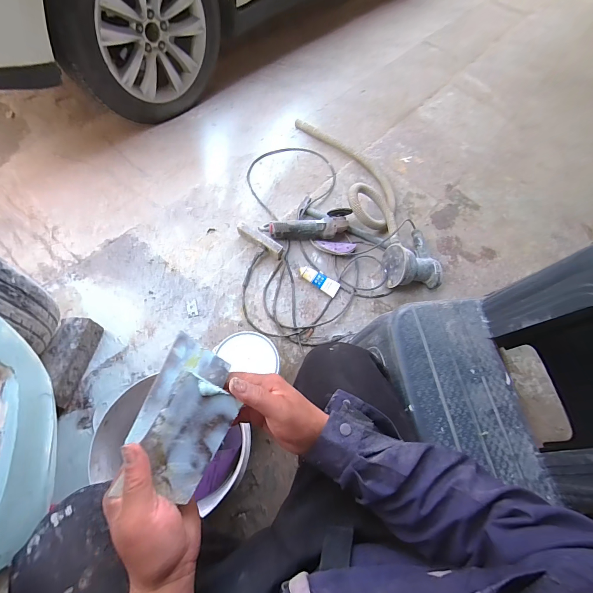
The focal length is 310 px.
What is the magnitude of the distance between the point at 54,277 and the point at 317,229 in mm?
813

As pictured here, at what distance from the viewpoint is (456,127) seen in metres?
1.47

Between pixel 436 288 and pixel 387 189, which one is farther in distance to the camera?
pixel 387 189

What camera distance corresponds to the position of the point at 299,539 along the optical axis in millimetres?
377

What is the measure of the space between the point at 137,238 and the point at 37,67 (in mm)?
646

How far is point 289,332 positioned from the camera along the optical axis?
0.92m

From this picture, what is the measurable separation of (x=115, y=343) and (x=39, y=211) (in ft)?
2.17

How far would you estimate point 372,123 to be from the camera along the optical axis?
1.45 m

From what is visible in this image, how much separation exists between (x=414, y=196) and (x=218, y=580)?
128.9 centimetres

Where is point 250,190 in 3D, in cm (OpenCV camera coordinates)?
(-17.1, -39.7, 116.8)

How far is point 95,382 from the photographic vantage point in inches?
31.75

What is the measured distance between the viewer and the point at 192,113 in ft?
4.86

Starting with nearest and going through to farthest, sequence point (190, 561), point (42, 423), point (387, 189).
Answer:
point (190, 561), point (42, 423), point (387, 189)

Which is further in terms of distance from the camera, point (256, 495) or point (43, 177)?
point (43, 177)

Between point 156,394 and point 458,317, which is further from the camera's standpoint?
point 458,317

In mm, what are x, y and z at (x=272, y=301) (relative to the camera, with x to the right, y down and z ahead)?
(-73, 16, 964)

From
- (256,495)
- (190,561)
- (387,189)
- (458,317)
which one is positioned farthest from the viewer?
(387,189)

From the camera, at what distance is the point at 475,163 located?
137.0cm

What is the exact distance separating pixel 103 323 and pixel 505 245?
4.550 feet

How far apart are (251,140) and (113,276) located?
79.3 cm

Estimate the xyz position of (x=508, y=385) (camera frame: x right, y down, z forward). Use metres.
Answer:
(0.398, 0.168, 0.585)

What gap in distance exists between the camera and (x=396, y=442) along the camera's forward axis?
1.289 feet

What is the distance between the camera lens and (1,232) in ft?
3.50
